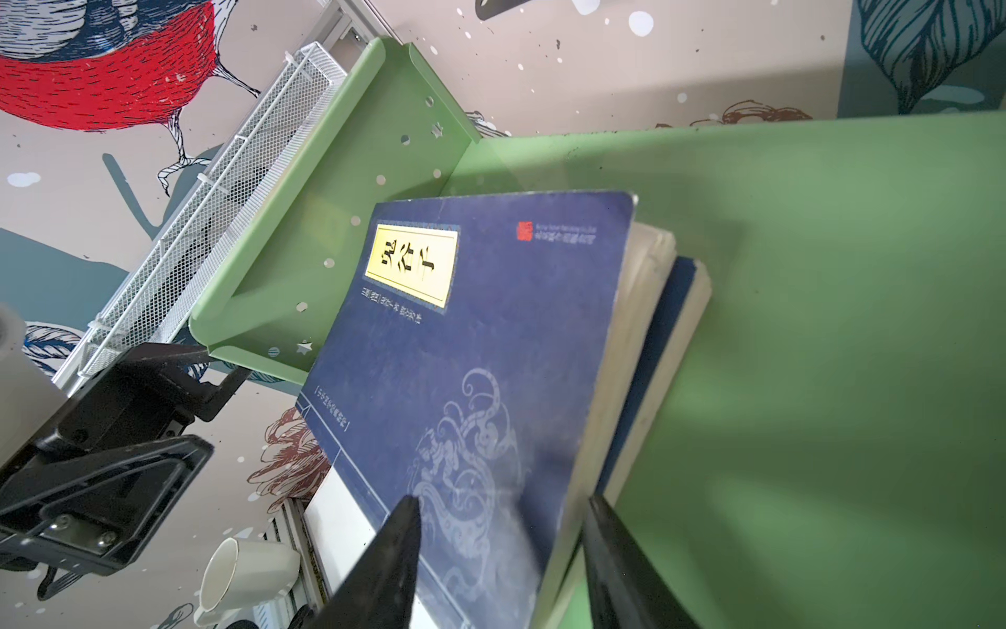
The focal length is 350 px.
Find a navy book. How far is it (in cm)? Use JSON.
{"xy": [445, 398], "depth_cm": 12.9}
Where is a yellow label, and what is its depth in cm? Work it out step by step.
Location: (410, 263)
Edges: (404, 292), (420, 227)
Apparent size = sqrt((420 - 404)^2 + (292 - 227)^2) = 67 px
True size: about 3.0 cm
Depth = focal length * true size / apparent size = 350 * 3.0 / 67 = 15.7 cm
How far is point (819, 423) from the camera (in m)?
0.09
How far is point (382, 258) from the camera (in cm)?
19.8
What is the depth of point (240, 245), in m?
0.18
